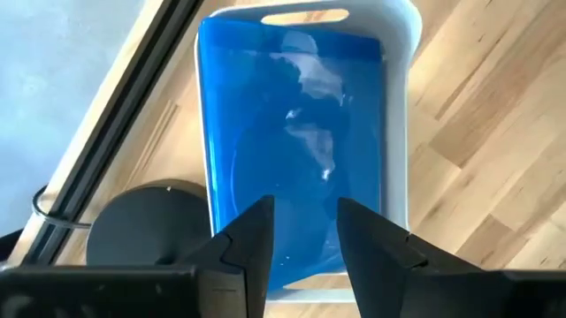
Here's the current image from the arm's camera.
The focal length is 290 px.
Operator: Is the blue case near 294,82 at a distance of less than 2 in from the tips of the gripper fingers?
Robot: No.
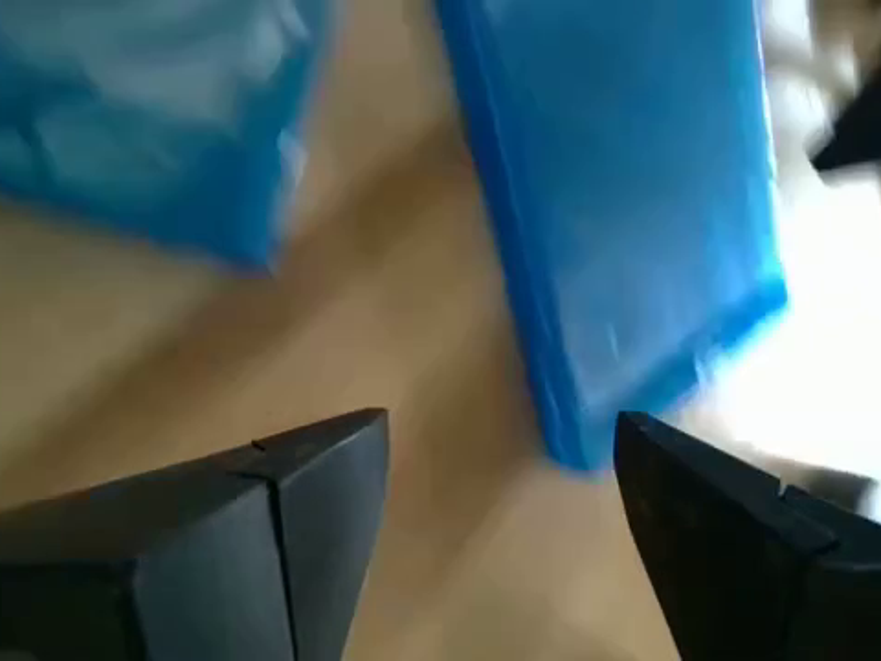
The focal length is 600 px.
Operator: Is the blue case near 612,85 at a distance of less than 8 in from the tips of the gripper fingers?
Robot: Yes.
